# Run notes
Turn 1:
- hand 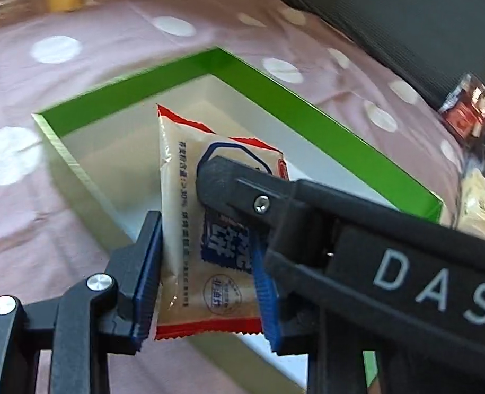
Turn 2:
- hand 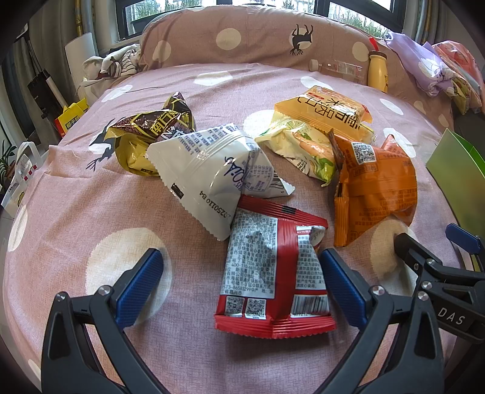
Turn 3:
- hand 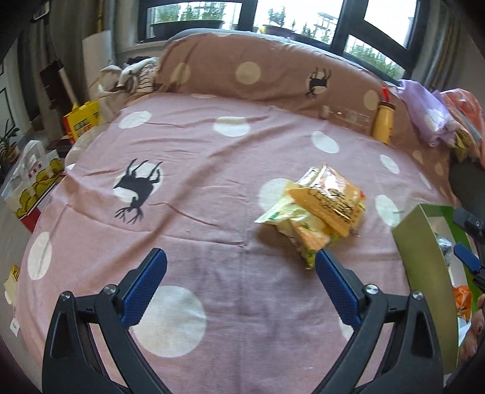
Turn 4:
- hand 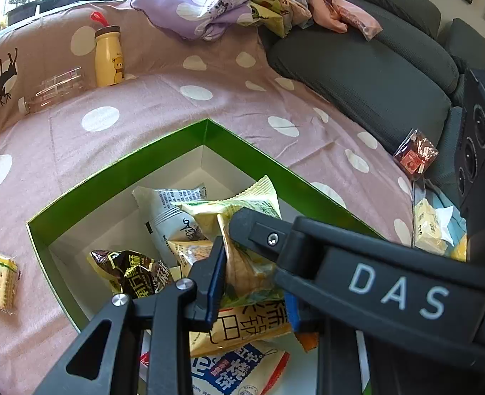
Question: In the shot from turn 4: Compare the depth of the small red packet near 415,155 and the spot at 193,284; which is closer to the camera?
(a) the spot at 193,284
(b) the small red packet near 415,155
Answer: (a) the spot at 193,284

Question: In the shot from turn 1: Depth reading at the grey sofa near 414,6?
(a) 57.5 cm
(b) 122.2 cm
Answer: (a) 57.5 cm

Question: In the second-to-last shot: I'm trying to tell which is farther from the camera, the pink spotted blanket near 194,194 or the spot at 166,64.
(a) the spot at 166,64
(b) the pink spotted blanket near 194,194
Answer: (a) the spot at 166,64

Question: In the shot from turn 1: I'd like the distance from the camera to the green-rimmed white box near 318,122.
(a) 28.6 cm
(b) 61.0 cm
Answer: (a) 28.6 cm

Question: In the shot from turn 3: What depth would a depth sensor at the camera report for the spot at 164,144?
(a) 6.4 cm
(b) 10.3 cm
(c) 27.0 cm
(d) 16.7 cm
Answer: (c) 27.0 cm

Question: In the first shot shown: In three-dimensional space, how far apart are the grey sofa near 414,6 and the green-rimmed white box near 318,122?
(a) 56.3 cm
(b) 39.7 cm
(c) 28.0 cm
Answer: (a) 56.3 cm

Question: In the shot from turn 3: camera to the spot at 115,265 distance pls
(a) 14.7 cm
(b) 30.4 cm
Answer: (a) 14.7 cm

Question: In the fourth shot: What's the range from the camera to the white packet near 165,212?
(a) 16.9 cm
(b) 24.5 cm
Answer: (a) 16.9 cm

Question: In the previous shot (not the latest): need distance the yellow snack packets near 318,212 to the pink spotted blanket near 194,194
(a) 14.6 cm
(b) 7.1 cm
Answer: (a) 14.6 cm

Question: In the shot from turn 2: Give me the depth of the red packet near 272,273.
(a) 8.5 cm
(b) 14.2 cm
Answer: (a) 8.5 cm

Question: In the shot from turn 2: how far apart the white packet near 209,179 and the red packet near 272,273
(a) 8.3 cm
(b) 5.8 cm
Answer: (b) 5.8 cm

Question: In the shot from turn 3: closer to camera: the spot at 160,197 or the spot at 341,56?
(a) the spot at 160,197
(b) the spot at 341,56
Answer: (a) the spot at 160,197

